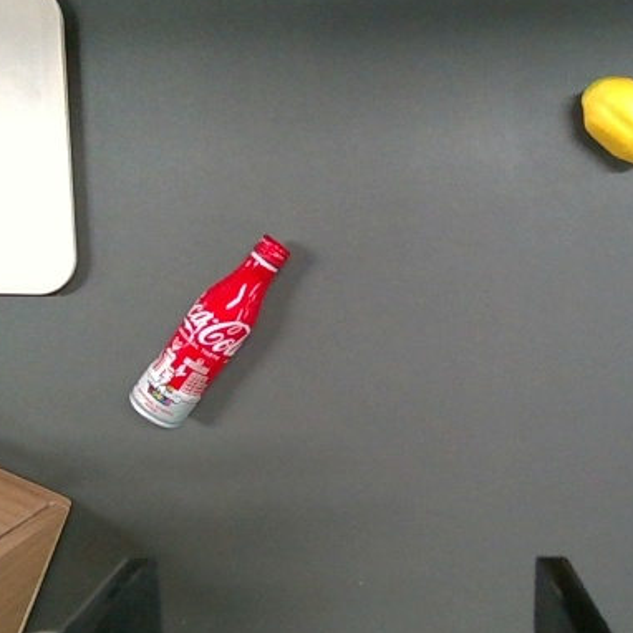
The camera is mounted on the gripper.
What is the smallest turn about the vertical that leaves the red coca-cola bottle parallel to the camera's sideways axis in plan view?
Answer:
Approx. 52°.
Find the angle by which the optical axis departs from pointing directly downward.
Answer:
Approx. 8°.
